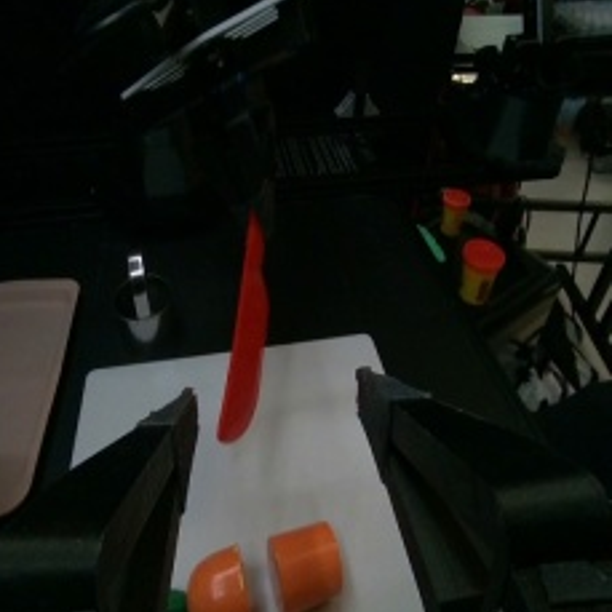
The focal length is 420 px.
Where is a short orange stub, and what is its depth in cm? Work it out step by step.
Position in the image: (306, 565)
Edge pixels: (277, 577), (340, 562)
Apparent size = sqrt((340 - 277)^2 + (577 - 562)^2) = 65 px
Physical size ≈ 3.8 cm
Depth = focal length * physical size / apparent size = 420 * 3.8 / 65 = 24.6 cm
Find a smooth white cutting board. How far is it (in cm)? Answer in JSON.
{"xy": [303, 455], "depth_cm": 33.2}
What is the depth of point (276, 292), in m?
0.45
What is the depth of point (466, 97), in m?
0.58
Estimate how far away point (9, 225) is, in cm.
51.9
